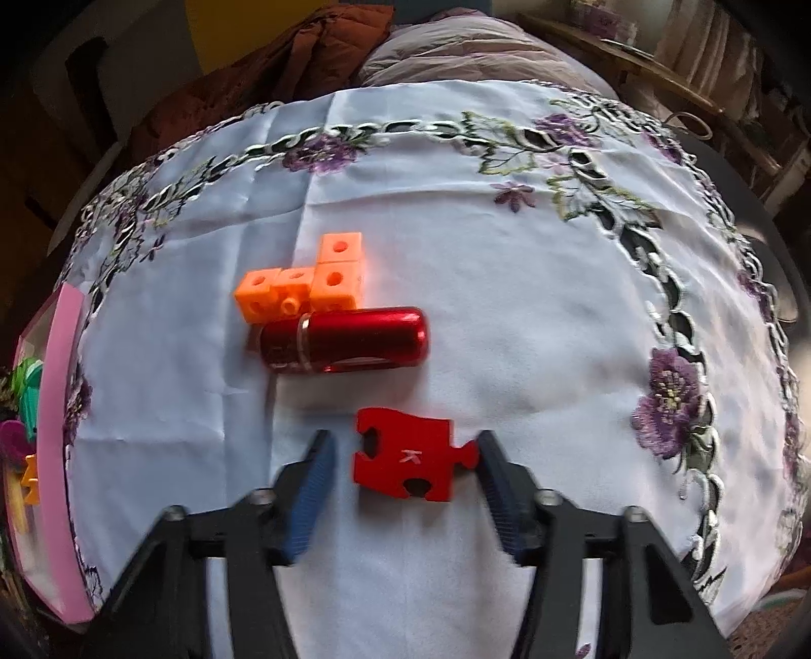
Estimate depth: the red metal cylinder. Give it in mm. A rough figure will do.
120 mm

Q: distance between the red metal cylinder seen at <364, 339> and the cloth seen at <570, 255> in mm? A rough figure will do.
124 mm

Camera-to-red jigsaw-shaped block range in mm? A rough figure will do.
104 mm

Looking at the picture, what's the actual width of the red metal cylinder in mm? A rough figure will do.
24 mm

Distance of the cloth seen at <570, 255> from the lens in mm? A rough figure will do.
151 mm

